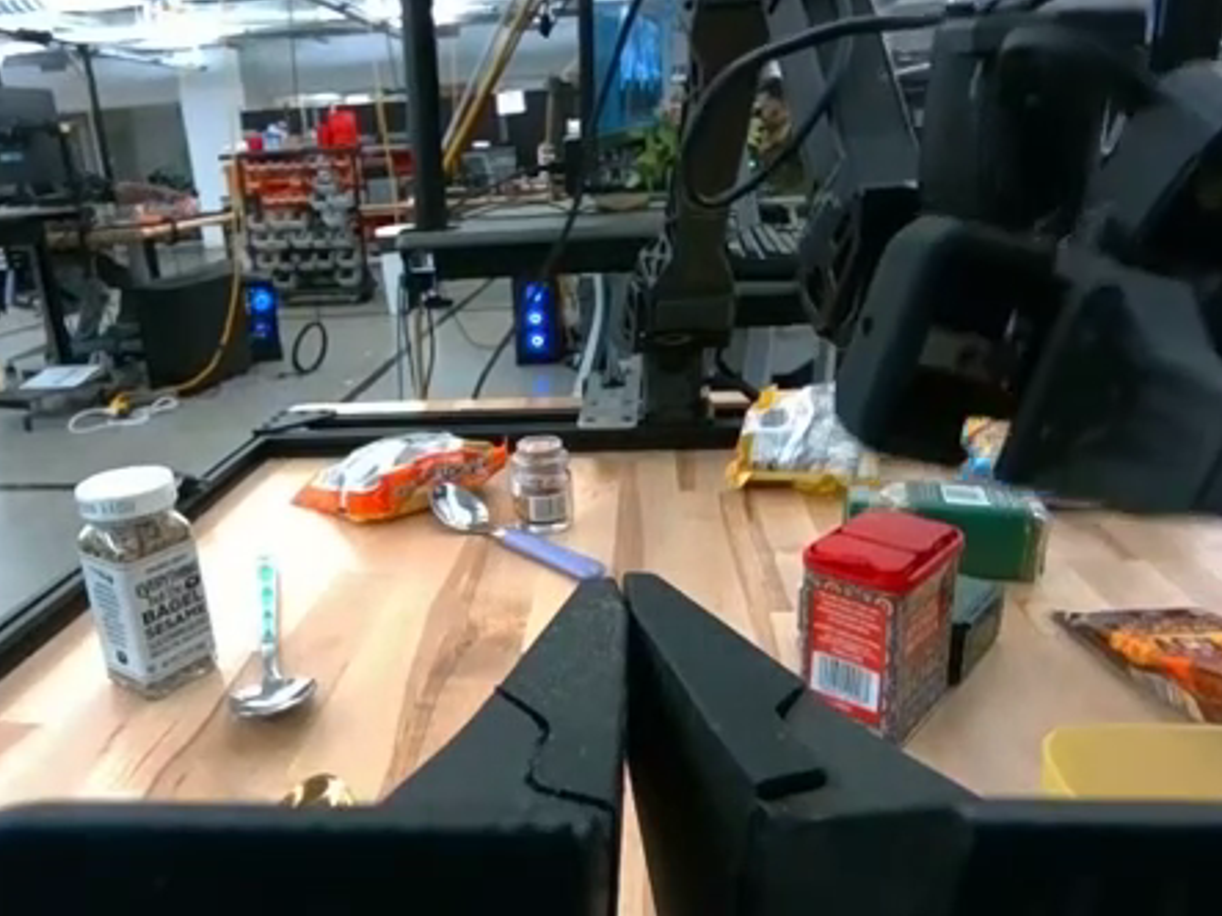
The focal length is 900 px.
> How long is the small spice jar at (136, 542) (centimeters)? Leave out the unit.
11.4
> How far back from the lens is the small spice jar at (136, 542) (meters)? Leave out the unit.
0.428
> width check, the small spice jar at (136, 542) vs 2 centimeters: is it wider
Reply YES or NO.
YES
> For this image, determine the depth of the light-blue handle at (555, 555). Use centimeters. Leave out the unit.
56.4
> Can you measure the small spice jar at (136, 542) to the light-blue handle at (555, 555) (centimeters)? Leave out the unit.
24.7
